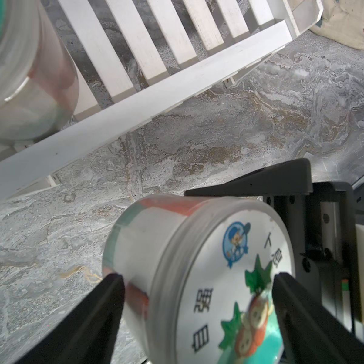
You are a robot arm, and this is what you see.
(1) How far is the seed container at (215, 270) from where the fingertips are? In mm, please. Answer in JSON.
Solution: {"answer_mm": 16}
